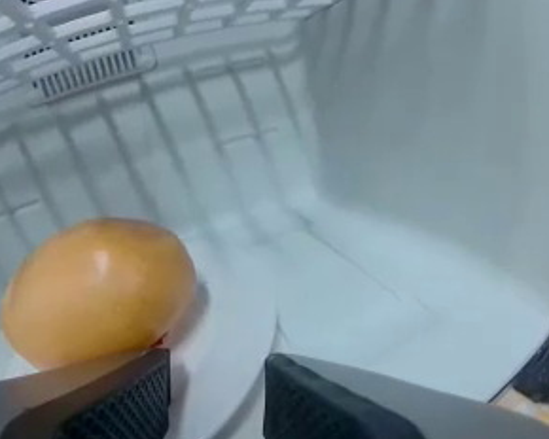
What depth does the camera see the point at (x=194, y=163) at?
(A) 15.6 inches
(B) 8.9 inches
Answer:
(B)
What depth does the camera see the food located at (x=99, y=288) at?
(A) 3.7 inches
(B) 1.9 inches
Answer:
(A)
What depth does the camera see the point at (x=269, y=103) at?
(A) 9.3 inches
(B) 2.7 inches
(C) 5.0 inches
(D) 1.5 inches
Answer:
(A)
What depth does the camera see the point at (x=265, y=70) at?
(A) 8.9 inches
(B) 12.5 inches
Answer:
(A)
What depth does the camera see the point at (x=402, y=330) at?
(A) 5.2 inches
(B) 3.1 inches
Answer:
(A)
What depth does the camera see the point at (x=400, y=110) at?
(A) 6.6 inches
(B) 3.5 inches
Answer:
(A)
